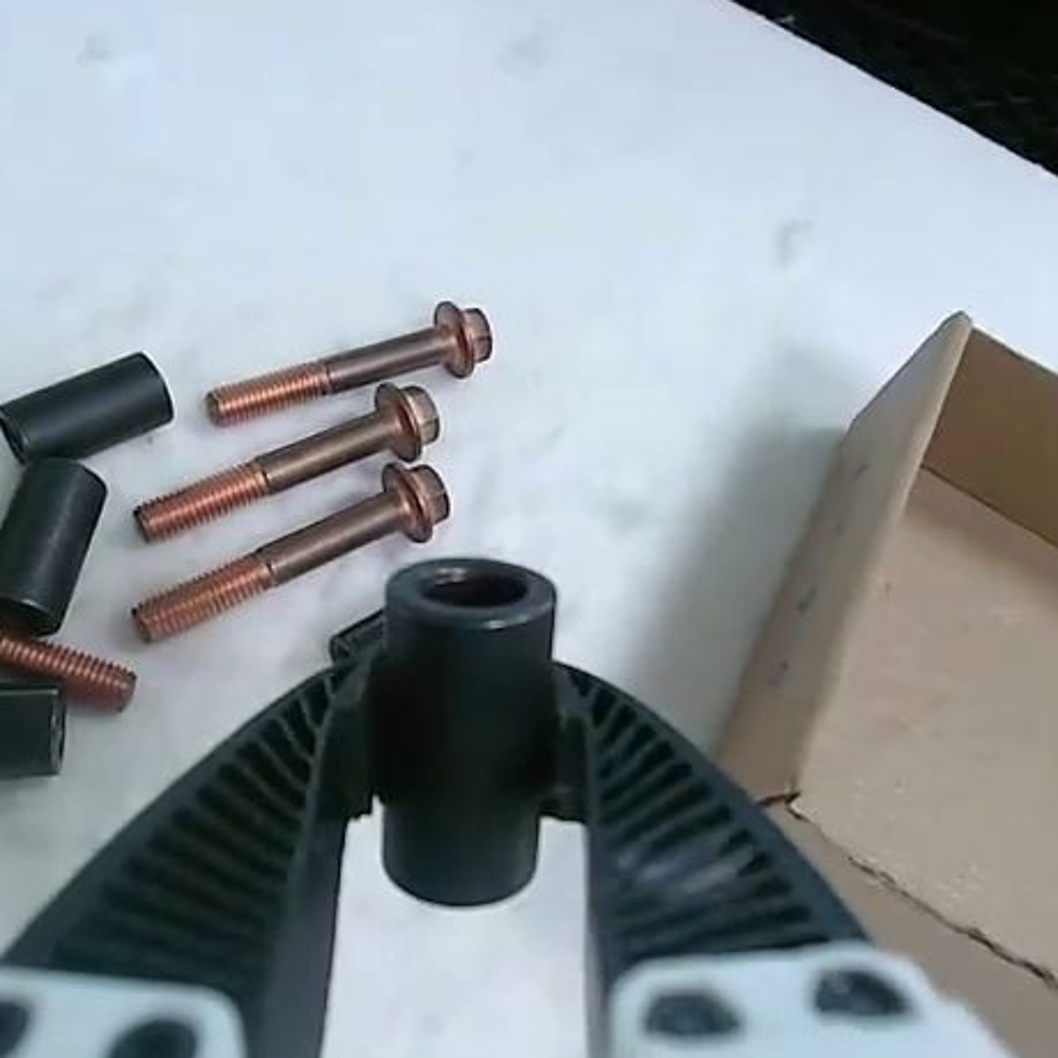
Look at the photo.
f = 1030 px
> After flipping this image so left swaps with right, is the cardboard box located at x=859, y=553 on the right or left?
Left
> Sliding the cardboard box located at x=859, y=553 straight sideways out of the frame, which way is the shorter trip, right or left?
Right
